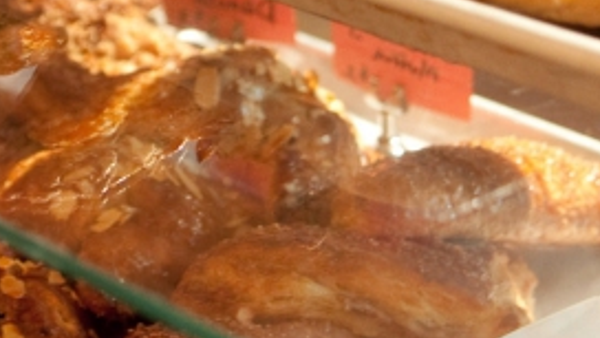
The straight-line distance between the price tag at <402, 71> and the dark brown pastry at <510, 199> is 7 cm.
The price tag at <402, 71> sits 73 cm from the camera.
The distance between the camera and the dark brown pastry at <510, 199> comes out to 68 cm.
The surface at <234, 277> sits 65 cm from the camera.
